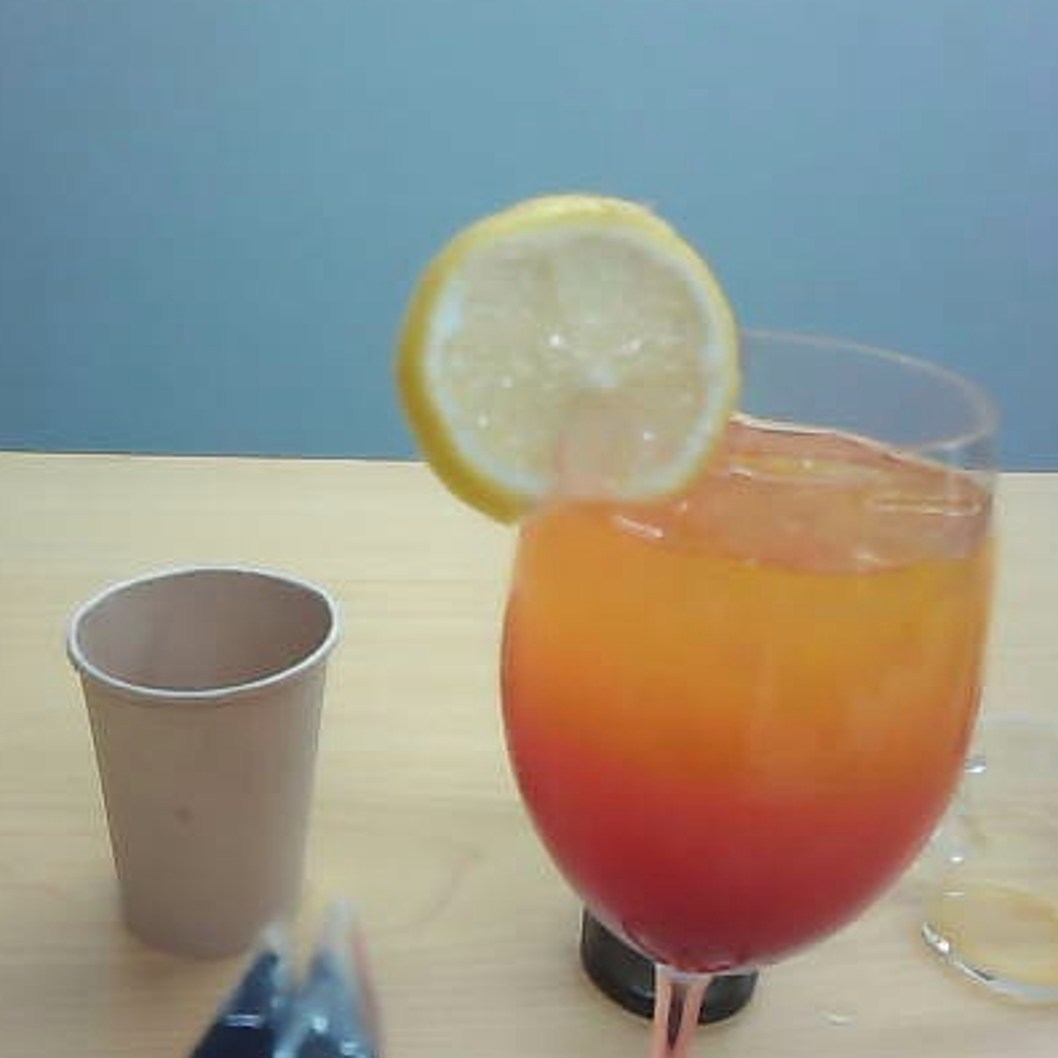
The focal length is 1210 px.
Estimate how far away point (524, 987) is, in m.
0.343
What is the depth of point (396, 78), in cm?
65.7
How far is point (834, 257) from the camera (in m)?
0.707
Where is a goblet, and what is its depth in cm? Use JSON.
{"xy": [749, 703], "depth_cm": 17.0}
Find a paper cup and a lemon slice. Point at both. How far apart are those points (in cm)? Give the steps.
Paper cup: pixel (204, 754), depth ~ 31.3 cm
Lemon slice: pixel (567, 356), depth ~ 18.2 cm
Offset across the image ~ 11.5 cm
Depth offset = 31.3 - 18.2 = 13.1 cm
Distance = sqrt(offset across the image**2 + depth offset**2) = sqrt(11.5**2 + 13.1**2) = 17.4 cm
